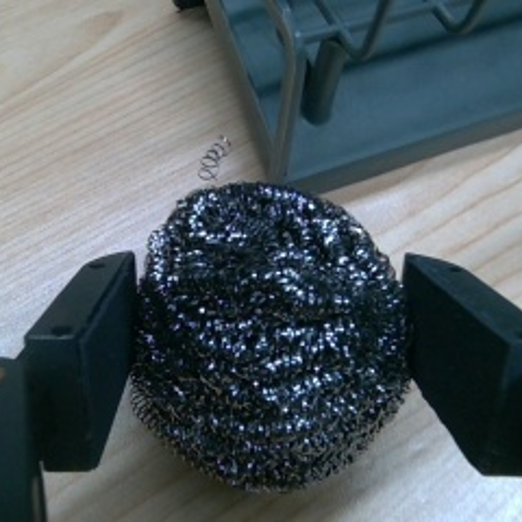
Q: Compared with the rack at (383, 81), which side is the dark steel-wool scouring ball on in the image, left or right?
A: left
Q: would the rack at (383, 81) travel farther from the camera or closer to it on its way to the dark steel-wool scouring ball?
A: closer
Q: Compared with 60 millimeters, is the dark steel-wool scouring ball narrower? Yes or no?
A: yes
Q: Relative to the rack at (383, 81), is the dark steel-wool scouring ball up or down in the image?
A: down
